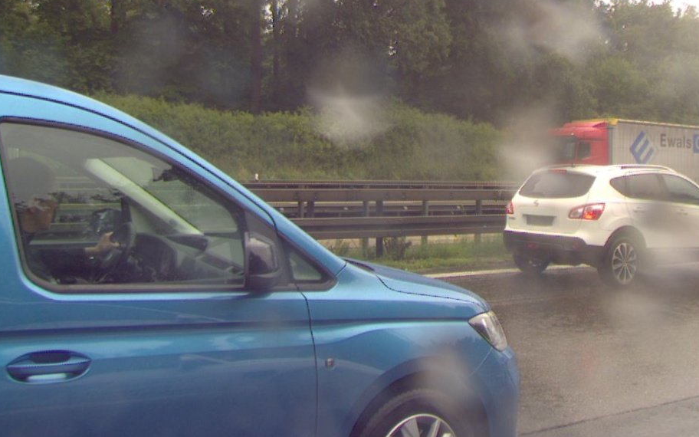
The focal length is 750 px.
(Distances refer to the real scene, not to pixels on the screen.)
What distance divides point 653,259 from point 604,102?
232 feet

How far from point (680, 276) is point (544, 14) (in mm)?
54366

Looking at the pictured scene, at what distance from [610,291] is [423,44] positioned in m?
40.3

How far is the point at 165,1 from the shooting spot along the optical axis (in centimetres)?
4528

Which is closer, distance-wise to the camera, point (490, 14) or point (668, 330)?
point (668, 330)

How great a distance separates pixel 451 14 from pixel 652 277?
53662 mm

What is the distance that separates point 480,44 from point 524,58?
14.5 ft

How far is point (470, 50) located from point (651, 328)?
4960 cm

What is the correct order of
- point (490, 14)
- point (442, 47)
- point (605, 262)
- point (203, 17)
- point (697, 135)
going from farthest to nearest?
point (490, 14), point (442, 47), point (203, 17), point (697, 135), point (605, 262)

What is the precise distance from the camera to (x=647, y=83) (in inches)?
2998

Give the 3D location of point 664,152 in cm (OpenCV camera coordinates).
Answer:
(1677, -341, 4074)

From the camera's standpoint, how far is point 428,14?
51093 mm

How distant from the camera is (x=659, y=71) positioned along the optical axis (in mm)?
80031

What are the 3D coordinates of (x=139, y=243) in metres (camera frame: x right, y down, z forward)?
(-0.70, 0.08, 2.50)

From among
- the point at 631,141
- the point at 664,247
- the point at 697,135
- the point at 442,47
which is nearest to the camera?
the point at 664,247

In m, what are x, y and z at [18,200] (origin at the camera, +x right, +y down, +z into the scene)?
(-1.03, -0.05, 2.31)

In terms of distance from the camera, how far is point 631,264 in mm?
10150

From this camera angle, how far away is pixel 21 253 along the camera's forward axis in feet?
11.2

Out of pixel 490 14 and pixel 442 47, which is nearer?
pixel 442 47

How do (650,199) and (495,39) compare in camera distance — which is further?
(495,39)

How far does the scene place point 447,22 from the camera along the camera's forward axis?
6094 cm

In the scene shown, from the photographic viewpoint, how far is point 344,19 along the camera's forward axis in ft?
154

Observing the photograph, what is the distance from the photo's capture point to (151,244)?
2436 mm
